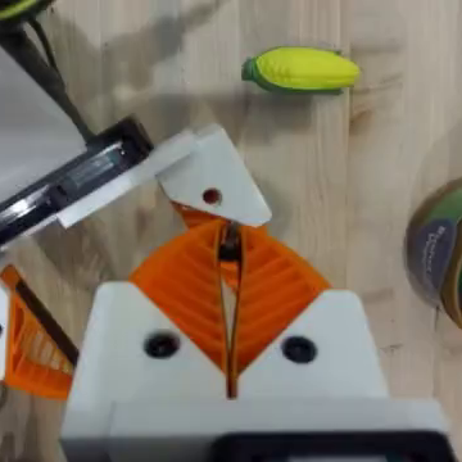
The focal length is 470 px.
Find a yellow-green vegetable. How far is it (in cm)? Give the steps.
Pixel: (291, 69)
Endpoints: (243, 69), (358, 69)
Span in pixels = 358 − 243 = 115 px
True span ≈ 9.1 cm
Depth = focal length × true span / span in pixels = 470 × 9.1 / 115 = 37.2 cm
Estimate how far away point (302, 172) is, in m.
0.41
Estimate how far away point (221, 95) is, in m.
0.39
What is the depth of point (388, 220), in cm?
42.5
